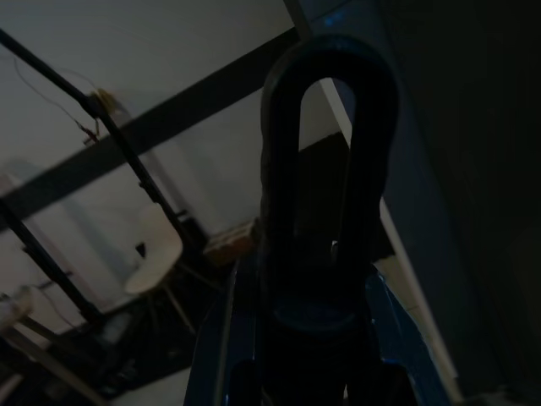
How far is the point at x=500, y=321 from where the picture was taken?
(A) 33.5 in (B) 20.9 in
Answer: (A)
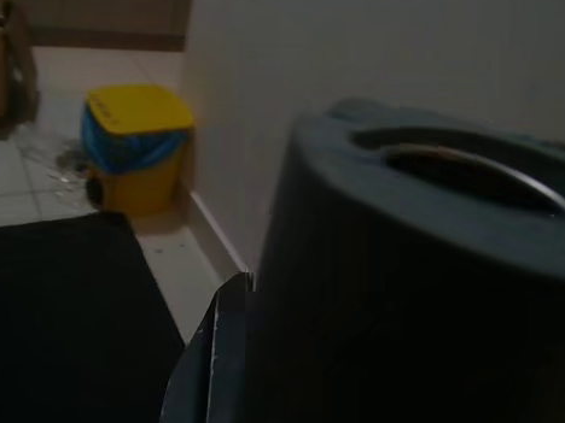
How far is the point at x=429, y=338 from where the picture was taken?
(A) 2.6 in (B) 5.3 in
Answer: (A)
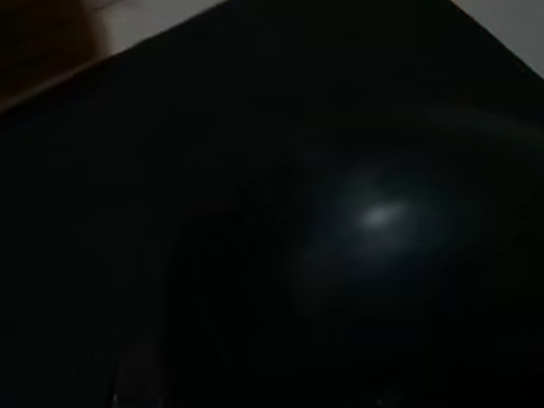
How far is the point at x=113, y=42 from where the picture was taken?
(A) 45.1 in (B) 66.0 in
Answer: (A)
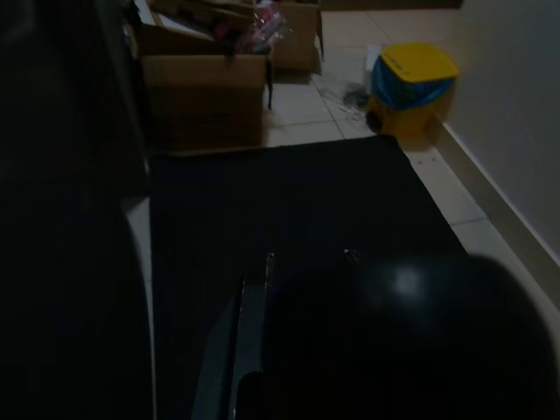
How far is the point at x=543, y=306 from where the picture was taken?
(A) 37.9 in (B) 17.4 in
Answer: (A)
